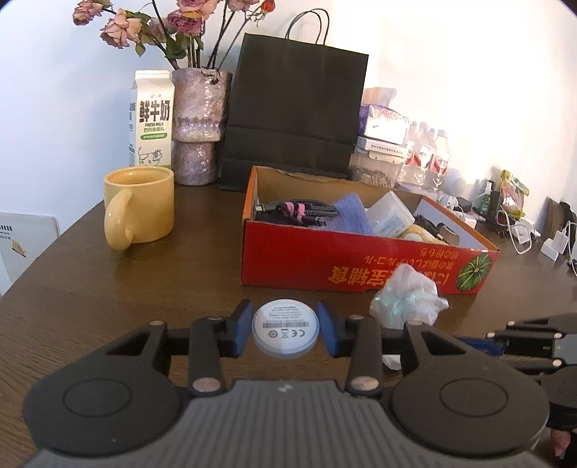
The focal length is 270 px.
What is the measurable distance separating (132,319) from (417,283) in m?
0.244

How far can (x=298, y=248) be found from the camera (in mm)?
245

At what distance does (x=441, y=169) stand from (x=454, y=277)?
467mm

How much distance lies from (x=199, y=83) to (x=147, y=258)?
1.127ft

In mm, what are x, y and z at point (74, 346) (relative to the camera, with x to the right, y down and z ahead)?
(-168, 84, 151)

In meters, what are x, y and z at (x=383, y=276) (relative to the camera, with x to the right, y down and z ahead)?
(0.103, 0.039, 0.271)

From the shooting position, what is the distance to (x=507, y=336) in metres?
0.154

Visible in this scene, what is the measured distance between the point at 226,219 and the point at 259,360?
0.846 ft

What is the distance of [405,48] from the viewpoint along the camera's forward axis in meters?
0.515

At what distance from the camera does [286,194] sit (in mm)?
455

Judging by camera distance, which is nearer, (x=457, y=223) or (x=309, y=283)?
(x=309, y=283)

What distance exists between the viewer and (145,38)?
1.084ft

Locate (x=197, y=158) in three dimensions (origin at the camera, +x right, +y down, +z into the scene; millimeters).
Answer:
(-178, -163, 505)

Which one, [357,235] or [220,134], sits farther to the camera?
[220,134]

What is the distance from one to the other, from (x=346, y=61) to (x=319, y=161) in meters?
0.218

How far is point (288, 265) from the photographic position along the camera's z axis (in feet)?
0.832

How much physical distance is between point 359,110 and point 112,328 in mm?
533

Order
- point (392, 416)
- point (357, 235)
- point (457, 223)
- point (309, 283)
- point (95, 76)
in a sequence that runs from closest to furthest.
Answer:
point (392, 416)
point (357, 235)
point (309, 283)
point (457, 223)
point (95, 76)

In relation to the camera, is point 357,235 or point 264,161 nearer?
point 357,235

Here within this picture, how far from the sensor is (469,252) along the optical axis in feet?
0.875

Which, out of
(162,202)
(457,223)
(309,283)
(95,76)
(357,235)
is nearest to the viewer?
(357,235)

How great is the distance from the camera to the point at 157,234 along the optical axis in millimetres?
311

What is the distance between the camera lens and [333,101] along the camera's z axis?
0.472 meters
